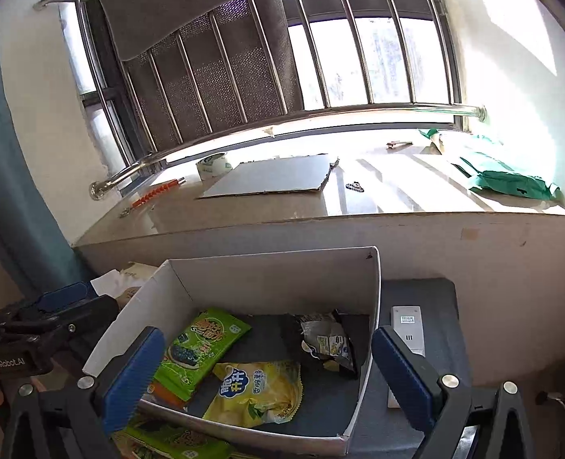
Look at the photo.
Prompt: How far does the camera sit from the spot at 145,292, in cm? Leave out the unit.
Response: 29.5

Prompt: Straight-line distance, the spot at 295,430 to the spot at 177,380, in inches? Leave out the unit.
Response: 6.2

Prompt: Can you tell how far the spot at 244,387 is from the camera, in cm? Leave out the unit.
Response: 22.7

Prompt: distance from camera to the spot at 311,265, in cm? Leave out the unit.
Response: 29.1

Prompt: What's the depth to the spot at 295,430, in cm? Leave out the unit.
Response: 20.5

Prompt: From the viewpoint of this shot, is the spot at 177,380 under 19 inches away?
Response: Yes

